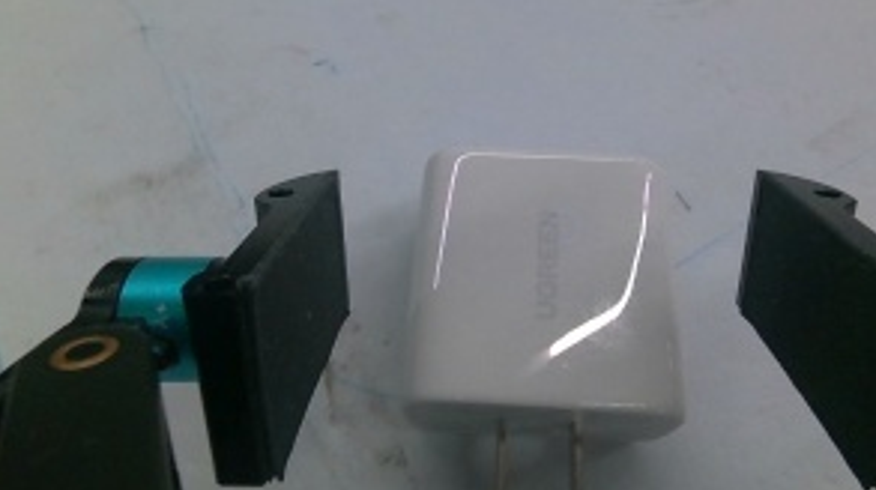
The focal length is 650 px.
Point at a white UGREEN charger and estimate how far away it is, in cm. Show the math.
Pixel: (542, 315)
Opposite edges: (409, 331), (678, 342)
Size in the image = sqrt((678 - 409)**2 + (342 - 331)**2) = 269 px
Actual size ~ 4.4 cm
Distance from the camera = focal length * actual size / size in the image = 650 * 4.4 / 269 = 10.6 cm
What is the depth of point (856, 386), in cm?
7.9
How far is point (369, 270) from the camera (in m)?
0.142
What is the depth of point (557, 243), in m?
0.114
